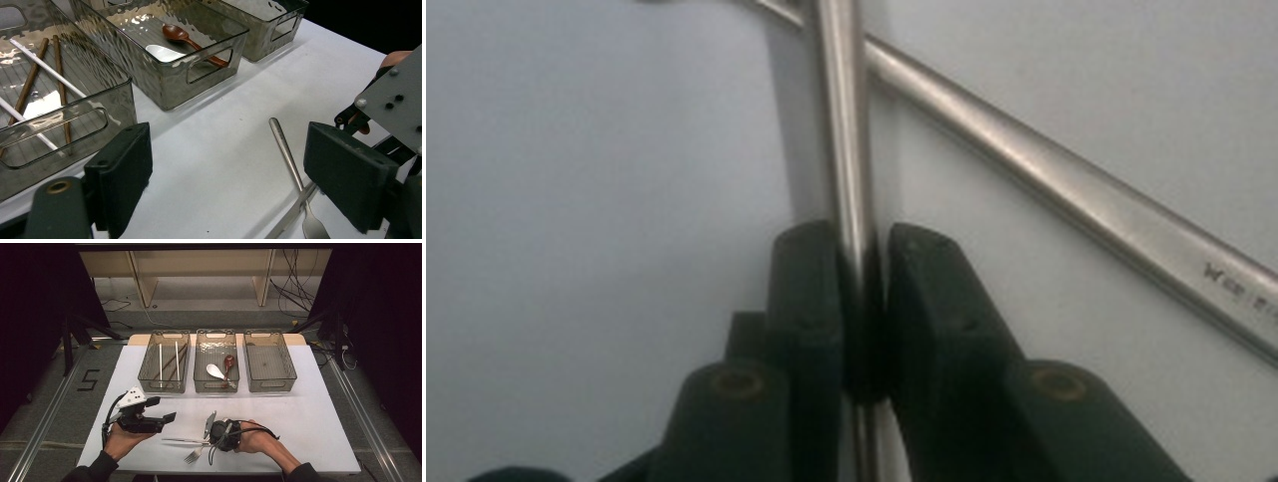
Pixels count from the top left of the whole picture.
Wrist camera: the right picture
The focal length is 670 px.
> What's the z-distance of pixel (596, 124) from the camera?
0.104 m
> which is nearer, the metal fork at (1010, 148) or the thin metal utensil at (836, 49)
The thin metal utensil
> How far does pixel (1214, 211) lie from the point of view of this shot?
0.121 m
